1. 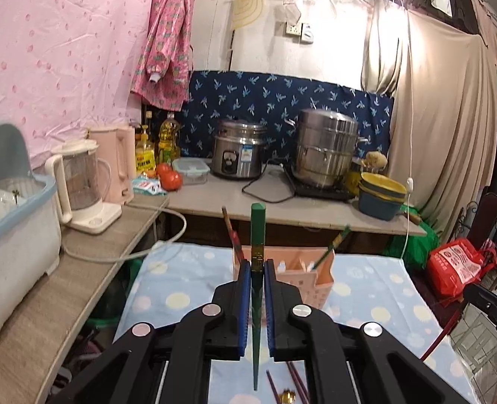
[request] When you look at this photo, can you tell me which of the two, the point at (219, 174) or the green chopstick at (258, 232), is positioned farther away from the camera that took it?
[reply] point at (219, 174)
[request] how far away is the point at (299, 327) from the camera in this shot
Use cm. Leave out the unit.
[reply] 6.8
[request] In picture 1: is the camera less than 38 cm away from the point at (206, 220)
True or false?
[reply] False.
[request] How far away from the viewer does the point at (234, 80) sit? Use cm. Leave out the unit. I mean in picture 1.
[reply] 111.1
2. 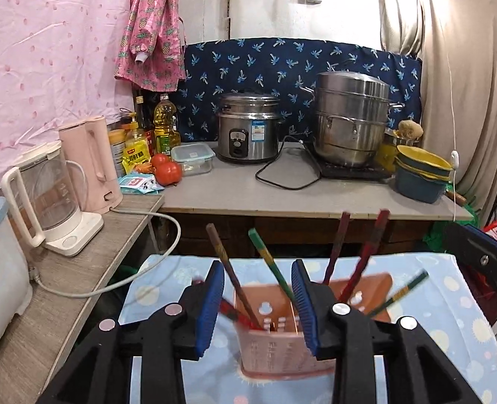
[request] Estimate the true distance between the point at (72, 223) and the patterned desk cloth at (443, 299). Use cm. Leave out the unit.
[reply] 81.9
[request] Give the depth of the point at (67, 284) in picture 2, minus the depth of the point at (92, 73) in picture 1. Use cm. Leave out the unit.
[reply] -33.1
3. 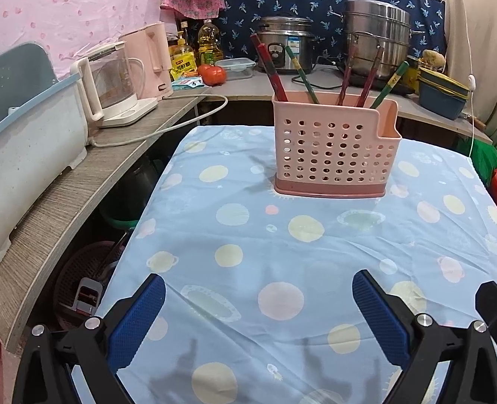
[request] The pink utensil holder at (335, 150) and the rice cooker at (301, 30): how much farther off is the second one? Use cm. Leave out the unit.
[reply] 43.8
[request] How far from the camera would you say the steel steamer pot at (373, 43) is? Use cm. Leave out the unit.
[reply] 58.7
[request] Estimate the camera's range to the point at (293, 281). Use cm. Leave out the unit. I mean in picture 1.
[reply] 36.0
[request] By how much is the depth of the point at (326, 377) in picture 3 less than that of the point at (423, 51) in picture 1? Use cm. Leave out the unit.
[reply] 61.9
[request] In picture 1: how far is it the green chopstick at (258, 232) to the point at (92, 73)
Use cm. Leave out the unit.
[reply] 96.0
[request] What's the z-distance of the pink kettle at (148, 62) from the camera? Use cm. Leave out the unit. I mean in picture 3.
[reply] 52.6
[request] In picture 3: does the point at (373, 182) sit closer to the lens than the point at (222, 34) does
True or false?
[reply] True.
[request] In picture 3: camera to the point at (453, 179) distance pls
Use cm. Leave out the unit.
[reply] 34.7
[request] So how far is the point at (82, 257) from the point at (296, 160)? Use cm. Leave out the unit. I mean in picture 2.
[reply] 82.7
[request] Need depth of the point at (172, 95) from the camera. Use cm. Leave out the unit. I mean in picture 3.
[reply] 64.8
